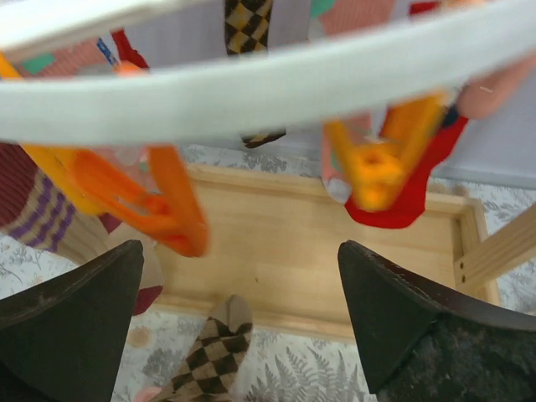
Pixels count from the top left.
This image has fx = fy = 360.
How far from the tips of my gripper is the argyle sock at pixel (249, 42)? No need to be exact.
13 inches

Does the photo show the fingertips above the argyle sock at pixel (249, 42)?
no

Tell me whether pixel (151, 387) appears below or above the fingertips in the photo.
below

